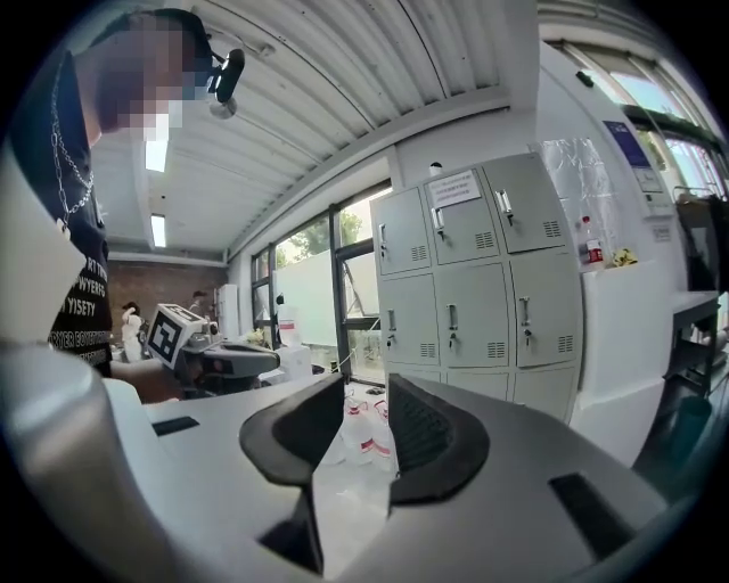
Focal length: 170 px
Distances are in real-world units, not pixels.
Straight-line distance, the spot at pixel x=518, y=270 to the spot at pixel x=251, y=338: 1.9 metres.
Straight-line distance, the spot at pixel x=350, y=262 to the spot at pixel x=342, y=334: 0.9 metres.
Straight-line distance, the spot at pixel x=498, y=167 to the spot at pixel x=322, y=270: 2.1 metres.
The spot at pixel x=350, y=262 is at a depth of 2.1 metres.
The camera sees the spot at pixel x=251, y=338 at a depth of 1.4 metres.
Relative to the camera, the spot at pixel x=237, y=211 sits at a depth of 2.4 metres.
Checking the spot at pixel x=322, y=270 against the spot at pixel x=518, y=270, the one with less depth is the spot at pixel x=518, y=270.
